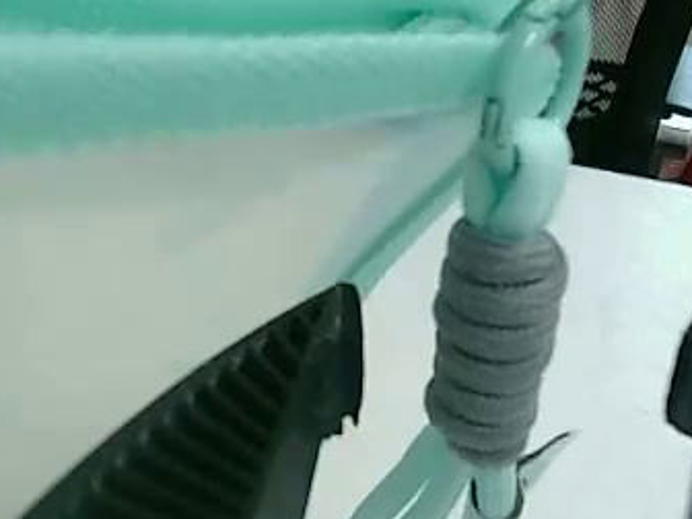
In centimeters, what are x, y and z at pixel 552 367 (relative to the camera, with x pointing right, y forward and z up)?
(8.0, 35.9, -4.2)

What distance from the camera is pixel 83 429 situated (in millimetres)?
313

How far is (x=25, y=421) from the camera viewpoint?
12.35 inches

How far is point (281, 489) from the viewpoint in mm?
102

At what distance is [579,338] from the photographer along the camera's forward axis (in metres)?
0.374

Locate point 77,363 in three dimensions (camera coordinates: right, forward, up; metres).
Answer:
(-0.092, 0.336, -0.035)

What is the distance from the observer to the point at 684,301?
40.2 cm

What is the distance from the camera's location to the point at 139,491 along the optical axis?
9.4 centimetres

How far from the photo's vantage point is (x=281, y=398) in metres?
0.109

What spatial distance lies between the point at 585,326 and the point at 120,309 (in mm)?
185

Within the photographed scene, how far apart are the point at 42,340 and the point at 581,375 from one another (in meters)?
0.199

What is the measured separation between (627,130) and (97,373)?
1.635 ft

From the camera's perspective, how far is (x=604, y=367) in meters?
0.362

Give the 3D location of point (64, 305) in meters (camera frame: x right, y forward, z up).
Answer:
(-0.104, 0.361, -0.017)

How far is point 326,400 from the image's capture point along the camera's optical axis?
11.9 cm
